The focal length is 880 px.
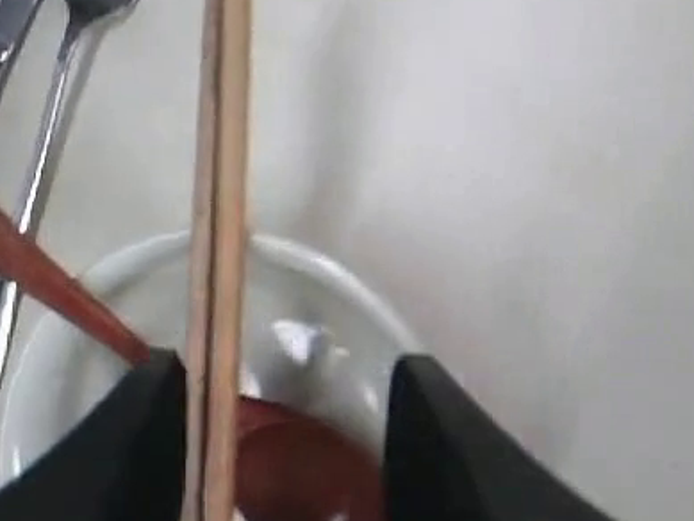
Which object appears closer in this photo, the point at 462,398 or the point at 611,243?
the point at 462,398

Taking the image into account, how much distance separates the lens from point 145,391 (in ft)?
0.329

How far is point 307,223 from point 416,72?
0.056 metres

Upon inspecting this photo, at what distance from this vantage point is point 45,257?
22.4 centimetres

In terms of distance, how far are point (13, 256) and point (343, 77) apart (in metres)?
0.108

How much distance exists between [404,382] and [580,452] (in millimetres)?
161

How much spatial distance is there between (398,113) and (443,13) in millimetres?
31

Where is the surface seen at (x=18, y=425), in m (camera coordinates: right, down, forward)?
(-0.091, 0.046, 0.243)

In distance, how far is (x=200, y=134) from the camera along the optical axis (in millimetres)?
265

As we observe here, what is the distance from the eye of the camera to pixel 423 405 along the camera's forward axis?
0.102m

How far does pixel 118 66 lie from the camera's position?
27.8 cm

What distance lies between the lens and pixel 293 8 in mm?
261

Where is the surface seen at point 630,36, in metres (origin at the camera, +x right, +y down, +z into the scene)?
(0.075, -0.060, 0.240)

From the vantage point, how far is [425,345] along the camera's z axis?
0.865ft

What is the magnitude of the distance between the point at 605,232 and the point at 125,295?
133 millimetres

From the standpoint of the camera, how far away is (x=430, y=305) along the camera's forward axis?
0.262m

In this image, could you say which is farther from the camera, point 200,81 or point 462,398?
point 200,81

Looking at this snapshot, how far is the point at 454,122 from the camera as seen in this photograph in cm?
25.4

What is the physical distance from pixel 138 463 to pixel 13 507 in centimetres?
1.3

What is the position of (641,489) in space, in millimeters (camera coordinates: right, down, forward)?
(79, 61, 254)
